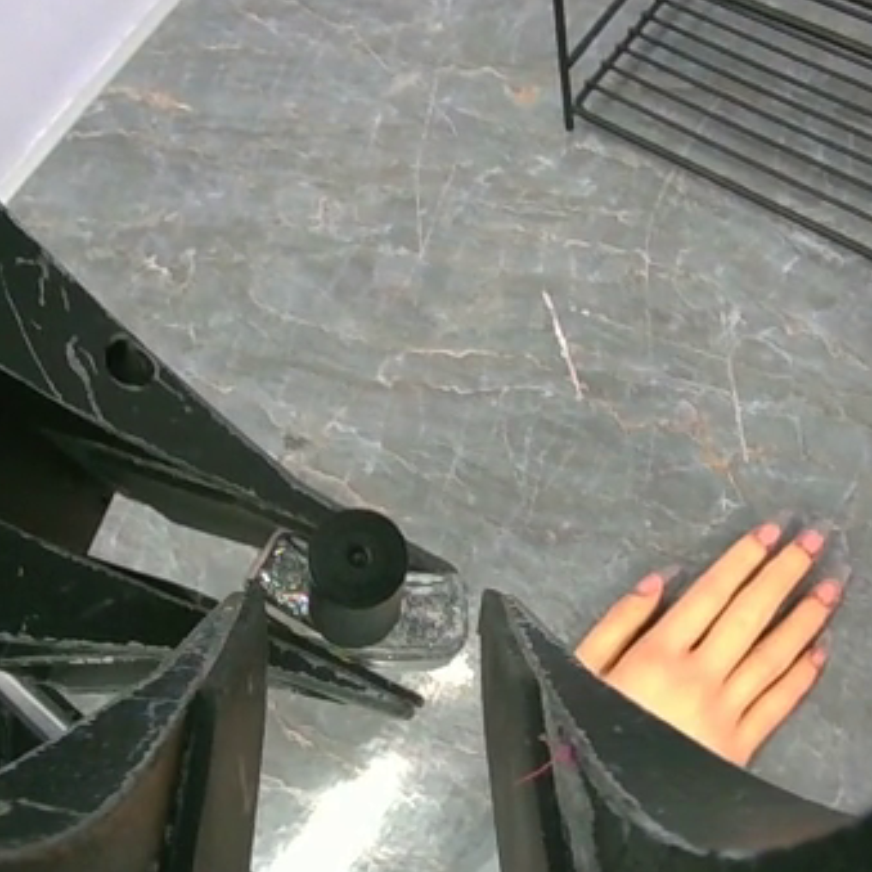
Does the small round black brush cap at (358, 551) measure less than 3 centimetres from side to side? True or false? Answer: true
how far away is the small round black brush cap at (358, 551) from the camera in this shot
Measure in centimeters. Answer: The camera is 14.8 centimetres from the small round black brush cap at (358, 551).
